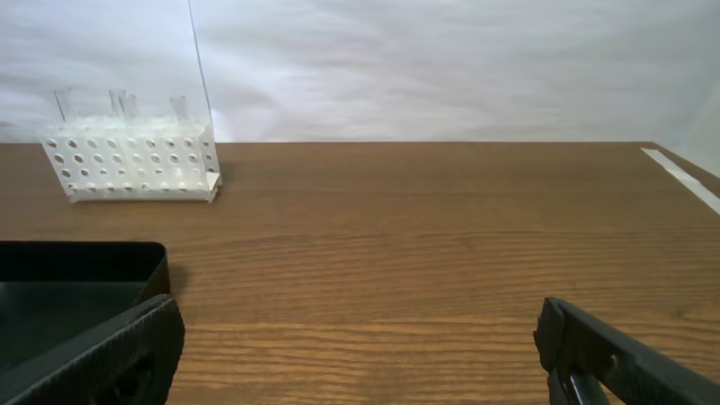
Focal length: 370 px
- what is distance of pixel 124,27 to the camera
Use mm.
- 520 mm
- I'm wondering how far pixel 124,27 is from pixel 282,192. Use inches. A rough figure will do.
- 13 in
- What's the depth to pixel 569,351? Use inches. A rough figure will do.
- 3 in
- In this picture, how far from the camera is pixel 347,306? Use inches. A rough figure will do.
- 13 in
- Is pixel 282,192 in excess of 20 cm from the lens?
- yes
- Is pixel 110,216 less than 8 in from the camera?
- no
